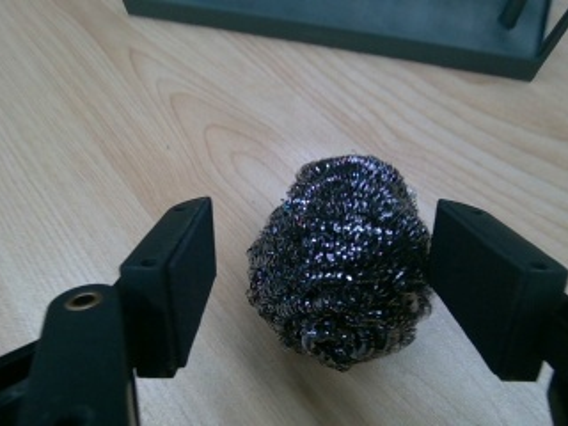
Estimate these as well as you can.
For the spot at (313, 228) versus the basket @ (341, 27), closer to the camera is the spot at (313, 228).
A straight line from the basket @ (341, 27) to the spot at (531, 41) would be 3.6 inches long.
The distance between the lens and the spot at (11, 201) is 6.8 inches.
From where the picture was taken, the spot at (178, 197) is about 6.7 inches away.
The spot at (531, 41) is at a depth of 7.2 inches.
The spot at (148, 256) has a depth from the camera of 2.8 inches.
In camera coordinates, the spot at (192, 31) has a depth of 8.8 inches.
